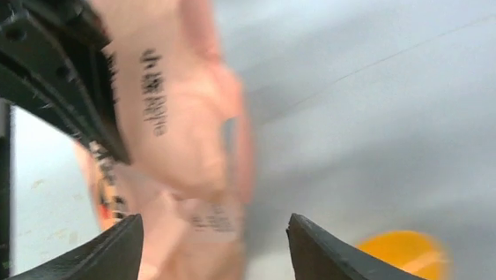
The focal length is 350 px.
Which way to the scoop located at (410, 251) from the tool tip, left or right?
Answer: Right.
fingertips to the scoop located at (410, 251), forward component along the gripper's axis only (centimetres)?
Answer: Approx. 3.0 cm.
